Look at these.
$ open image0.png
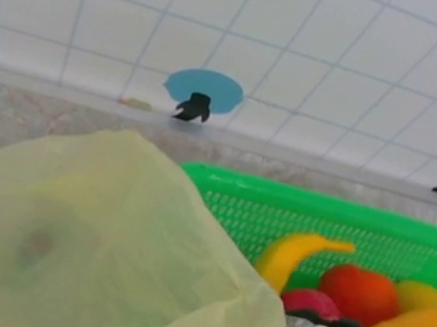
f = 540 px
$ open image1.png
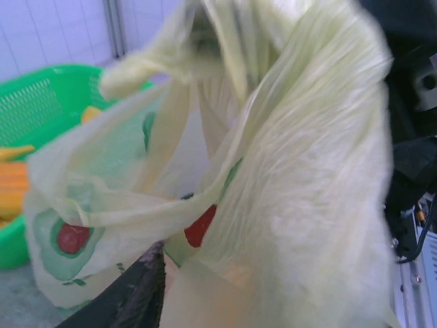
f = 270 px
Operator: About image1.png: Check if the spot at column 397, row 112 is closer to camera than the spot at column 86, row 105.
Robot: Yes.
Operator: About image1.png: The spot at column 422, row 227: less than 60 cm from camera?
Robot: Yes.
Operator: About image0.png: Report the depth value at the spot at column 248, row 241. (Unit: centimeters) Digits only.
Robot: 51.0
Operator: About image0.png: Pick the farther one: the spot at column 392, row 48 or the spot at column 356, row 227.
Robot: spot at column 392, row 48
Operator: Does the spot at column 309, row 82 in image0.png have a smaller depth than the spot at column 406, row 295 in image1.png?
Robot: No.
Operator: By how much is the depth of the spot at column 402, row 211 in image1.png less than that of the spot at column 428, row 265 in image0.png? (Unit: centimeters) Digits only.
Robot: 13.5
